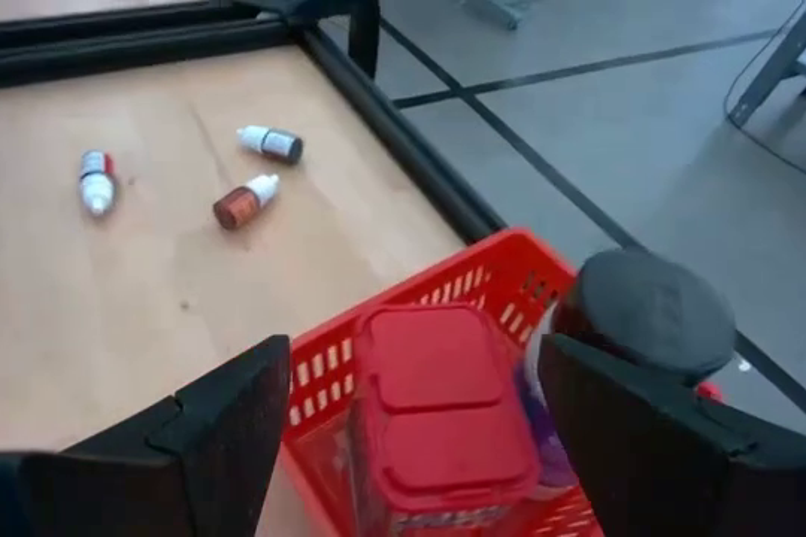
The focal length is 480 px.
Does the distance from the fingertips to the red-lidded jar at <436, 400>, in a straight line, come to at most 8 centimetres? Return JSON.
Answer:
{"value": true}
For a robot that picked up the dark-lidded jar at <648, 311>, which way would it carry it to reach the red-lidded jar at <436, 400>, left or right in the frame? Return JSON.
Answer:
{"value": "left"}
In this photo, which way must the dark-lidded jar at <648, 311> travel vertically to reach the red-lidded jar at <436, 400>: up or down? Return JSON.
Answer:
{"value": "down"}
